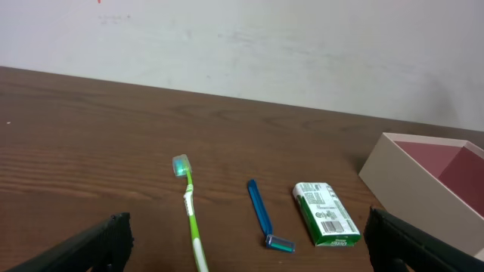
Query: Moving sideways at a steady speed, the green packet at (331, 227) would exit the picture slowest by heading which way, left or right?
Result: left
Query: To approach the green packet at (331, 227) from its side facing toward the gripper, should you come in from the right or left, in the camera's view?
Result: left
